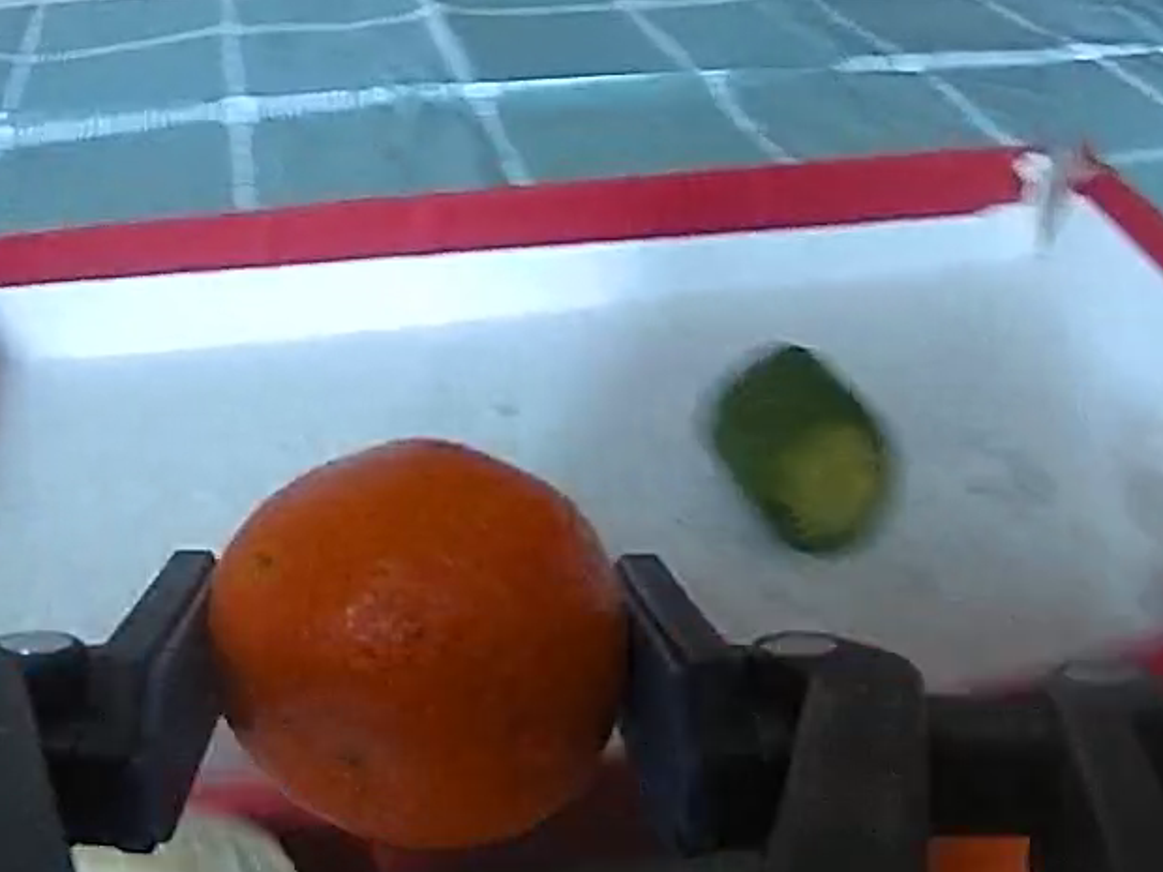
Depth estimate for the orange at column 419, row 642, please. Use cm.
approx. 11.9 cm

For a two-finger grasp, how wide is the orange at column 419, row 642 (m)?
approx. 0.038 m

